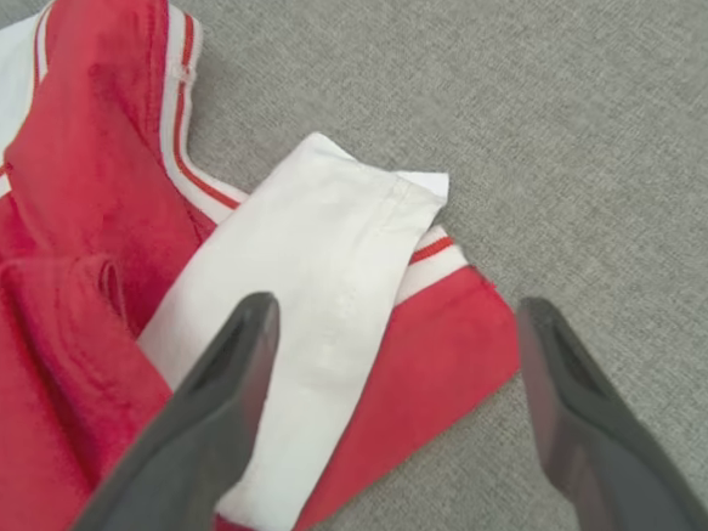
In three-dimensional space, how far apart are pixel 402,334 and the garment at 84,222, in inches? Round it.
4 in
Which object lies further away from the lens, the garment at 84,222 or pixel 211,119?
pixel 211,119
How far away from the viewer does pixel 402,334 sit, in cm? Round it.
17 cm
